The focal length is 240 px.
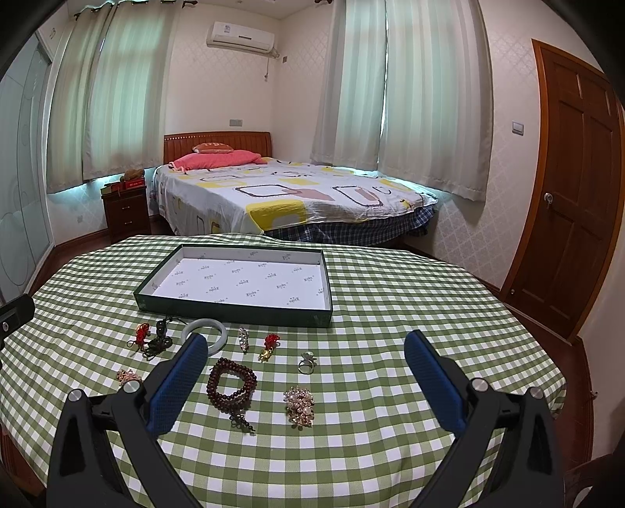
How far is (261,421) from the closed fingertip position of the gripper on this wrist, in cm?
15.6

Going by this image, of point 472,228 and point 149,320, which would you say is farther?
point 472,228

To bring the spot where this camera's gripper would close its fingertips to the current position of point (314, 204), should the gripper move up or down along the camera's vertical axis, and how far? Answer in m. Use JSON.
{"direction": "up", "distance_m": 0.261}

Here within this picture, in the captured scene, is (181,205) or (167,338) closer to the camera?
(167,338)

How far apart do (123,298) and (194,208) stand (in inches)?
29.22

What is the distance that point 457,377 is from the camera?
0.226 ft

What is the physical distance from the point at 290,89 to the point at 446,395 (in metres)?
3.119

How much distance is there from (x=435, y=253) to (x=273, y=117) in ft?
8.228

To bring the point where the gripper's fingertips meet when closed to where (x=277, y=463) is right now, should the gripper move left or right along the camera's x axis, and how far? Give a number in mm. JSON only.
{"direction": "left", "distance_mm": 26}

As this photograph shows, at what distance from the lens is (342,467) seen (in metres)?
0.166

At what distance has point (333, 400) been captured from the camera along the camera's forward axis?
0.242 metres

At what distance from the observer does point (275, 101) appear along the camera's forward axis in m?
2.517

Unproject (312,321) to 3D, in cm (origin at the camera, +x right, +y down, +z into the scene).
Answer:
(1.2, 7.7, 34.3)

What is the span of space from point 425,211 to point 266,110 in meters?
2.421

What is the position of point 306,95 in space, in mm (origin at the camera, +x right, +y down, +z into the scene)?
(26, -1913, 2136)

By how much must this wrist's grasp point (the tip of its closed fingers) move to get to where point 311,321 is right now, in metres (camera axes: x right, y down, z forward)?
(0.009, 0.041, 0.214)

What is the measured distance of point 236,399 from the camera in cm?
22.6

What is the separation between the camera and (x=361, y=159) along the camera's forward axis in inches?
71.23

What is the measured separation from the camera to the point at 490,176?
3.762 ft

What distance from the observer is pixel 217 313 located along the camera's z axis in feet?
1.101

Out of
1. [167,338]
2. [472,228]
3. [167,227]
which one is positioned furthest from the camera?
[167,227]

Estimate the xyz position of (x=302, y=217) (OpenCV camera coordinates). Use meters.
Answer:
(-0.007, -0.173, 0.798)

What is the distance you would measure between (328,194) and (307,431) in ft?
3.143

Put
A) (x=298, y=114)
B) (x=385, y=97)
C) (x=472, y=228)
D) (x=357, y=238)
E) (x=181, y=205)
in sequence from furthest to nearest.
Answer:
(x=298, y=114), (x=385, y=97), (x=472, y=228), (x=181, y=205), (x=357, y=238)

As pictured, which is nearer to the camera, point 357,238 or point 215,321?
point 215,321

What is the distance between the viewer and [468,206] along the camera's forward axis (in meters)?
1.342

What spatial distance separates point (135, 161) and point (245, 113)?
1.438 metres
